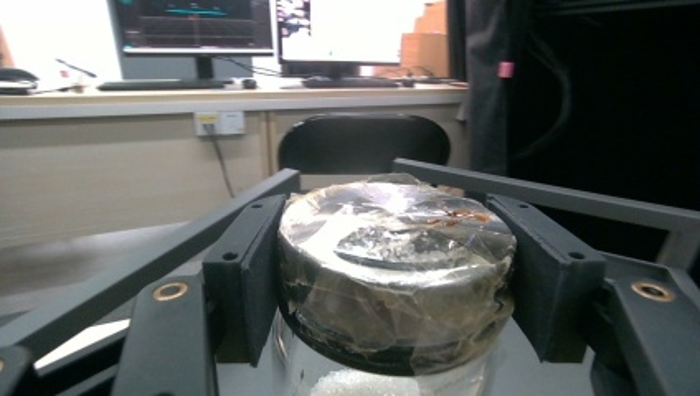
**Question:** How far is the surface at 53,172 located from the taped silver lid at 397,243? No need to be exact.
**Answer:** 1.50 metres

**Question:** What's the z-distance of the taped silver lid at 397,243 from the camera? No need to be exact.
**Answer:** 0.08 metres

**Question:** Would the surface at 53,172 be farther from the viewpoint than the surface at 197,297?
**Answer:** yes

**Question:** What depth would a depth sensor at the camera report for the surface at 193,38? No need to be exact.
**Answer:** 1.52 metres

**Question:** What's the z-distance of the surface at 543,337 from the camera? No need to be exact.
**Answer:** 0.08 metres

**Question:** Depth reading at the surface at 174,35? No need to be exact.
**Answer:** 1.48 metres

